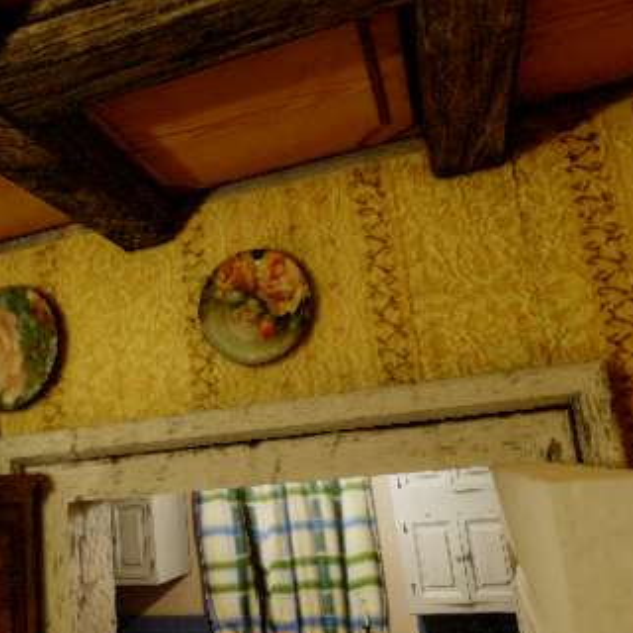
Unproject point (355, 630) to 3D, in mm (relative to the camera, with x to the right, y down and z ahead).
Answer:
(209, 1881, 3777)

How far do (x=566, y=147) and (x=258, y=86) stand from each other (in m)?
0.72

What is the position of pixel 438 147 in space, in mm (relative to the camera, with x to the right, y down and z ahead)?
(249, -361, 1443)

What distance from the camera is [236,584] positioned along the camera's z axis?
4.05 m

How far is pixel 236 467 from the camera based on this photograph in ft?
5.00

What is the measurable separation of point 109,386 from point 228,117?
30.9 inches

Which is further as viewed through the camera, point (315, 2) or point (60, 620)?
point (60, 620)

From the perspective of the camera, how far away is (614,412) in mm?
1352

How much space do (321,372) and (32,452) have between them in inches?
31.9

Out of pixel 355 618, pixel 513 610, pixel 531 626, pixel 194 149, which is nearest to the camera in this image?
pixel 531 626

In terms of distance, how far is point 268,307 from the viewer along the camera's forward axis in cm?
162

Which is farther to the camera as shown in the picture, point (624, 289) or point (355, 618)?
point (355, 618)

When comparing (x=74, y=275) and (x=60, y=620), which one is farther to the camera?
(x=74, y=275)

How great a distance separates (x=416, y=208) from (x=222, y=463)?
0.78 metres

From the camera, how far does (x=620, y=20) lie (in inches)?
52.5

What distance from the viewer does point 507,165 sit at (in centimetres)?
158

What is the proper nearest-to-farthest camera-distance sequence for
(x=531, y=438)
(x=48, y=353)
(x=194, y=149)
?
(x=531, y=438) → (x=194, y=149) → (x=48, y=353)

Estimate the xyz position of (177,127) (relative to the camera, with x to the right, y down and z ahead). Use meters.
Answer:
(-0.32, -0.42, 1.41)

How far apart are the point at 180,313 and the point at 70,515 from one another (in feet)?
2.05

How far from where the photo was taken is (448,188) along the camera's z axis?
1.60m

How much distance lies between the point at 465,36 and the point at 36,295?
1.29m

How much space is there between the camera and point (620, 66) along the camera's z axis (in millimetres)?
1493

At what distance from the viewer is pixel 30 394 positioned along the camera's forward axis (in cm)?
168
